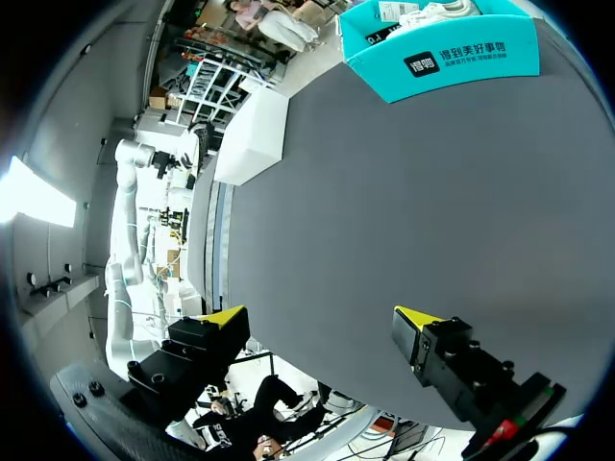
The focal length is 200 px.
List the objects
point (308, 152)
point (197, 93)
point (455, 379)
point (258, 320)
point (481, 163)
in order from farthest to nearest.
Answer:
point (197, 93), point (258, 320), point (308, 152), point (481, 163), point (455, 379)

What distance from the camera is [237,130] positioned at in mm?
667

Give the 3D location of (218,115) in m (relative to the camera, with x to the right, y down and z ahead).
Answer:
(-2.587, -3.055, 3.952)

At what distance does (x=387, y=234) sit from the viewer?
366 millimetres

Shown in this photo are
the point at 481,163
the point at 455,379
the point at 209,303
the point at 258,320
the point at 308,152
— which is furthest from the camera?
the point at 209,303

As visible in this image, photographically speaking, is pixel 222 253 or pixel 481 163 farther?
pixel 222 253

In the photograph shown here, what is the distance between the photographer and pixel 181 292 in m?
3.607

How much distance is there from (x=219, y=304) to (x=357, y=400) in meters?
1.201

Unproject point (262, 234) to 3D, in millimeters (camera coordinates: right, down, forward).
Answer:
(-209, -6, 706)

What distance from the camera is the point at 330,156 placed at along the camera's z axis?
1.613ft

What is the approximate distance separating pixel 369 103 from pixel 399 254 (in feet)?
1.203

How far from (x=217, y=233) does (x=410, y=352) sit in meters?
1.366

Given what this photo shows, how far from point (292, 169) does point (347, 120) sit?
0.769ft

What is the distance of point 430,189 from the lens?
0.309 m

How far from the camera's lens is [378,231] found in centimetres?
38.1

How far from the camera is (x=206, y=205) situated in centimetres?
153.8

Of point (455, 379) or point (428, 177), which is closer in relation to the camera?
point (455, 379)

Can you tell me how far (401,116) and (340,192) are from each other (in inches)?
8.85

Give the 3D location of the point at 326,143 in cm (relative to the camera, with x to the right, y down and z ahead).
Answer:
(1.4, -25.2, 50.7)

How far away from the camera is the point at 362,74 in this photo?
0.950 ft

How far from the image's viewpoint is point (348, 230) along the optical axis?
43.3 cm

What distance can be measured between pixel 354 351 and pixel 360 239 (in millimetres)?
248

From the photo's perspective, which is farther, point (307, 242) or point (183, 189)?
point (183, 189)
